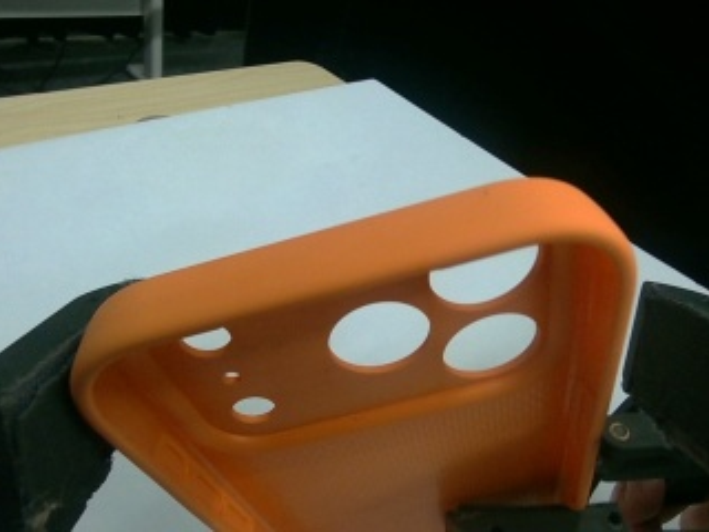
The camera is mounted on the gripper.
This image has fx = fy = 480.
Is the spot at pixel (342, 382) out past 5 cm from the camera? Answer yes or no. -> Yes.
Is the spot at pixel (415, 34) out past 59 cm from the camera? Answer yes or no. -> Yes.
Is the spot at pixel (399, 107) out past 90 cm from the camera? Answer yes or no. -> No.
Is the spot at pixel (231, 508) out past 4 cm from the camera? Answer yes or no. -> Yes.
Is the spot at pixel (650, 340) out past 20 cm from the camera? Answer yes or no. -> No.
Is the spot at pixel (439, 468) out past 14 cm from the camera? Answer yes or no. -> No.
